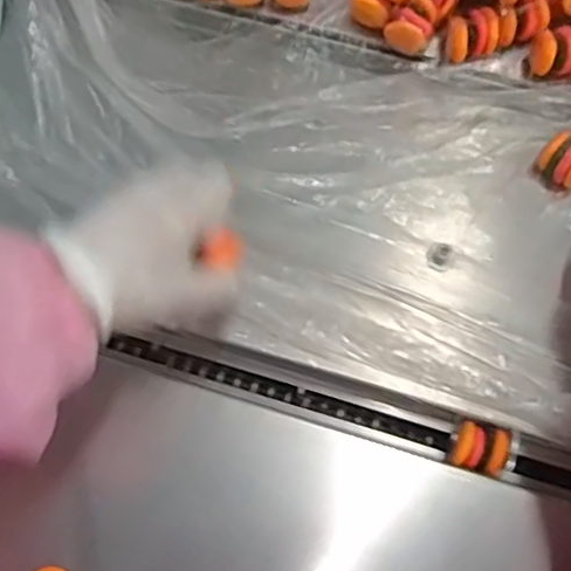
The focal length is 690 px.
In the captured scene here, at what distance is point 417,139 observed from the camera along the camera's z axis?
1.627 feet

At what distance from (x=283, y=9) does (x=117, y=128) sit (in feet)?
0.479

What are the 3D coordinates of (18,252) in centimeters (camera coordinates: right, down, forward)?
(-12.3, -1.5, 32.2)

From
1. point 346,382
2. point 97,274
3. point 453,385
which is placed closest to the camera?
point 97,274

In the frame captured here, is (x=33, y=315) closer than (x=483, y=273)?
Yes

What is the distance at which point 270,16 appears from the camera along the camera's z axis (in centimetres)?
51.8

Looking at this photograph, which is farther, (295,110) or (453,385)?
(295,110)

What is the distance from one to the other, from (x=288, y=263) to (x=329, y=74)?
5.66 inches

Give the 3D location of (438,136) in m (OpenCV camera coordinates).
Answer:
(0.107, -0.104, 0.497)

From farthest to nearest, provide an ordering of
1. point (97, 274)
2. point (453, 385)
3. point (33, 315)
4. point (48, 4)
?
point (48, 4) > point (453, 385) > point (97, 274) > point (33, 315)

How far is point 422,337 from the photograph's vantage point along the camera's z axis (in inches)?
17.15

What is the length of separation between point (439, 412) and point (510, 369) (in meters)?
0.053

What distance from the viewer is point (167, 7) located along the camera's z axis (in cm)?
52.2

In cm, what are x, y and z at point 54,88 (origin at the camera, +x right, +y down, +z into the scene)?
(-16.0, -13.6, 49.3)

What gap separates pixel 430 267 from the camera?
0.466m

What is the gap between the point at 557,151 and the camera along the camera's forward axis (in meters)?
0.479

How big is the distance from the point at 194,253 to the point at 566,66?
0.946 feet

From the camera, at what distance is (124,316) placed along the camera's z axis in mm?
350

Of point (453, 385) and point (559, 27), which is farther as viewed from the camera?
point (559, 27)

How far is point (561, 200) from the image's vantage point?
493mm

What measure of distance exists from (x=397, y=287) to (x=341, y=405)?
9.0 cm

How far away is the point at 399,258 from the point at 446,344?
0.225 feet

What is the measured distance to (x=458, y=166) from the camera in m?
0.489
